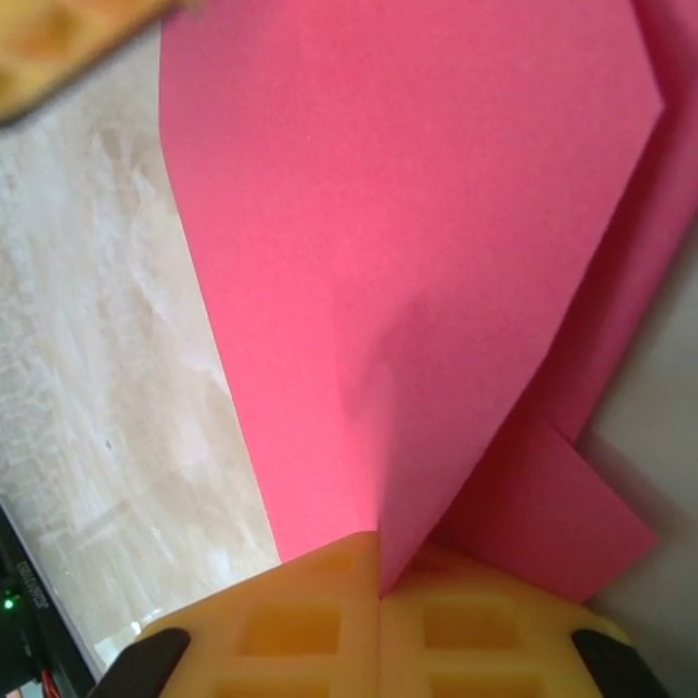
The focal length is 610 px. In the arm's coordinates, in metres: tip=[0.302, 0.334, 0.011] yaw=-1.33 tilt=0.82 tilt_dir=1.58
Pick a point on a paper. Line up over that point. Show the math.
Paper: at (412, 188)
Going straight down, the gripper lands at: (393, 558)
Error right in the picture: about 0.009 m
Error up in the picture: about 0.057 m
Picture right, in the arm's axes = (cos(yaw), sin(yaw)) = (cos(-1.33), sin(-1.33)) = (0.238, -0.971)
Picture up, in the arm's axes = (-sin(yaw), cos(yaw)) = (0.971, 0.238)
Move = error right * picture right + error up * picture up = 0.009 * (0.238, -0.971) + 0.057 * (0.971, 0.238) = (0.057, 0.005) m
New position = tip + move = (0.302, 0.334) + (0.057, 0.005) = (0.359, 0.339) m
Length of the move = sqrt(0.057^2 + 0.005^2) = 0.057 m
Lined up to begin with (within 0.02 m)? 0.057 >= 0.02, so no
